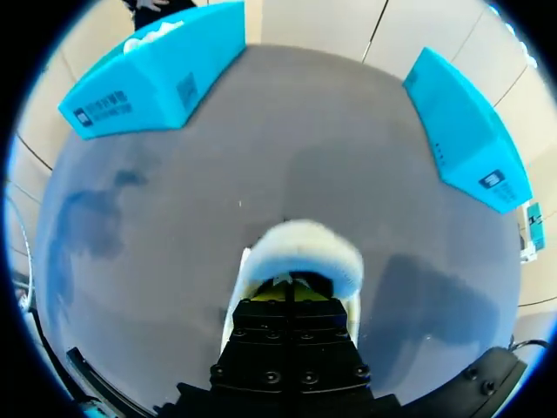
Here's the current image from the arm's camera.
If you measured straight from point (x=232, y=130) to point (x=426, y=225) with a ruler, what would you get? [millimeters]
around 286 mm
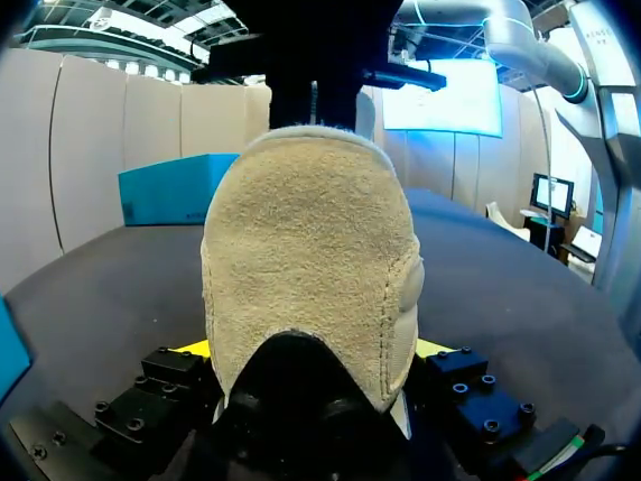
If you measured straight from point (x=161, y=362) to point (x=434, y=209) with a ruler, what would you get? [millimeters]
around 652 mm
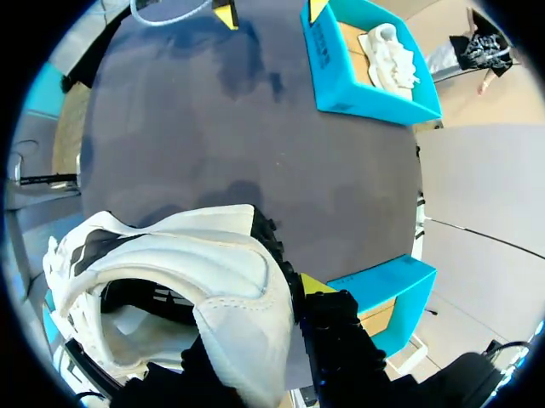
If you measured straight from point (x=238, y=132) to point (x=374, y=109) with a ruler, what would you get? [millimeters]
around 292 mm
